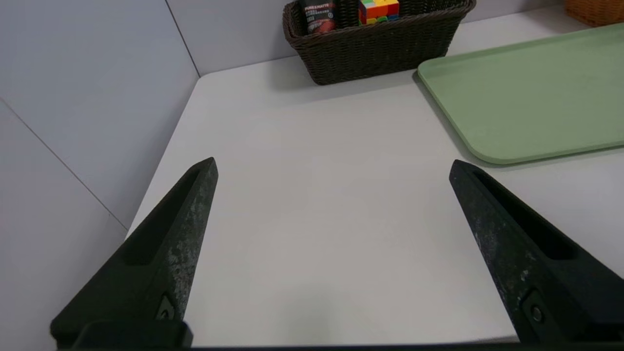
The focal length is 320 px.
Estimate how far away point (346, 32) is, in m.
0.464
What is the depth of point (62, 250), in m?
0.332
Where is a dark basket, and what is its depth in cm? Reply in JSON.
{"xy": [370, 53], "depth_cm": 51.1}
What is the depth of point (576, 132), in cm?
36.5
